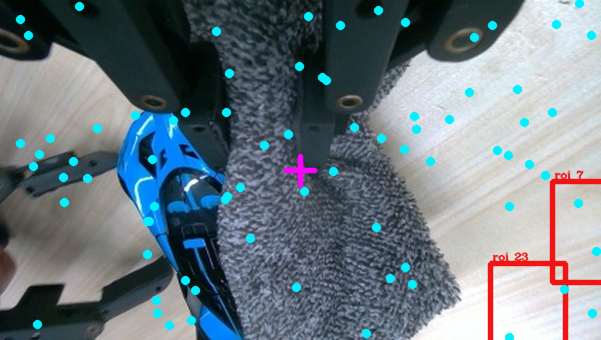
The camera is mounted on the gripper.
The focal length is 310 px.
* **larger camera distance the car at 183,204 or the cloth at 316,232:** the car
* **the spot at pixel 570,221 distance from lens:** 131 millimetres
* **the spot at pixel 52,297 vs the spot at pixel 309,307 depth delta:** 70 millimetres
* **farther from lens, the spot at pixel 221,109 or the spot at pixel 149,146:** the spot at pixel 149,146
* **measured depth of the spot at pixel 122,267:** 210 millimetres
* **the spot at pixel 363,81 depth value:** 63 millimetres
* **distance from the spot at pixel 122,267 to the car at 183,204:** 111 millimetres
